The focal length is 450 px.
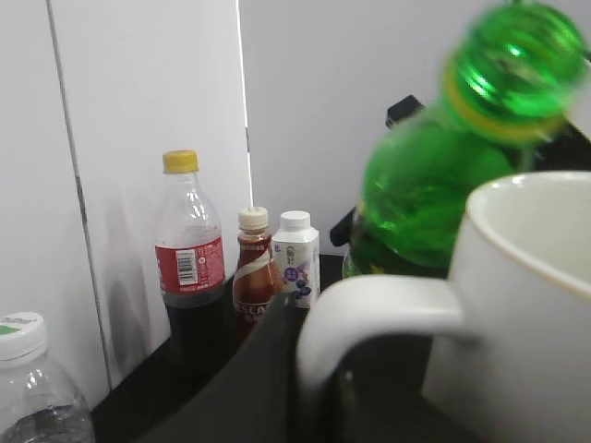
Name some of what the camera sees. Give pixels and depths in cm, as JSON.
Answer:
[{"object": "brown bottle", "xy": [254, 268], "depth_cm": 45.6}, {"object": "cola bottle", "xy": [189, 259], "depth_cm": 38.4}, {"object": "white carton", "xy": [297, 254], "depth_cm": 54.4}]

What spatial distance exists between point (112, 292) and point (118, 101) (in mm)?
176

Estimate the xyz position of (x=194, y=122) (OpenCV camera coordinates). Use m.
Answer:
(-0.123, -0.102, 0.552)

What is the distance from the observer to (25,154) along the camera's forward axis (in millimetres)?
331

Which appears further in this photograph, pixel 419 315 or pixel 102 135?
pixel 102 135

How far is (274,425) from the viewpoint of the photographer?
0.210 ft

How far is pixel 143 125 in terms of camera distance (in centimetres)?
45.9

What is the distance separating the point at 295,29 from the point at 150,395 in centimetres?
50.4

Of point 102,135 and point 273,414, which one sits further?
point 102,135

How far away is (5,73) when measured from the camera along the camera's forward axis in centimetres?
31.3

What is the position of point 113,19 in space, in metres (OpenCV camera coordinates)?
(-0.164, -0.168, 0.413)

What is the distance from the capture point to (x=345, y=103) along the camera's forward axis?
0.66 m

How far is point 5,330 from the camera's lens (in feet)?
0.76

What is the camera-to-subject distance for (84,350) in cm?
38.8

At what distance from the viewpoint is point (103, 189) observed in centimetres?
40.7

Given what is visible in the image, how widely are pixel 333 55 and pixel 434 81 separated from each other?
0.471 ft

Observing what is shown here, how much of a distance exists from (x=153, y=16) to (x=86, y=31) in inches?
4.13

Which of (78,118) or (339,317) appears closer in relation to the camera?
(339,317)
